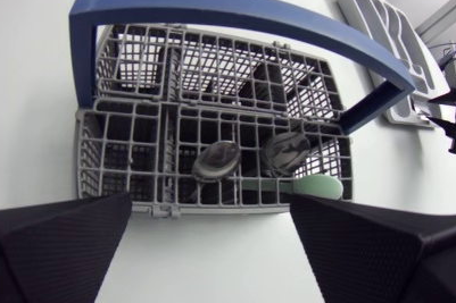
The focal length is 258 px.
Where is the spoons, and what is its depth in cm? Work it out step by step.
Pixel: (219, 159)
Endpoints: (192, 173), (239, 150)
Span in pixels = sqrt((239 - 192)^2 + (173 - 150)^2) = 52 px
True span ≈ 3.2 cm
Depth = focal length * true span / span in pixels = 258 * 3.2 / 52 = 15.9 cm
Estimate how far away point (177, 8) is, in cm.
8.8
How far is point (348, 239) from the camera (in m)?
0.07
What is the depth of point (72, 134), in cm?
26.3
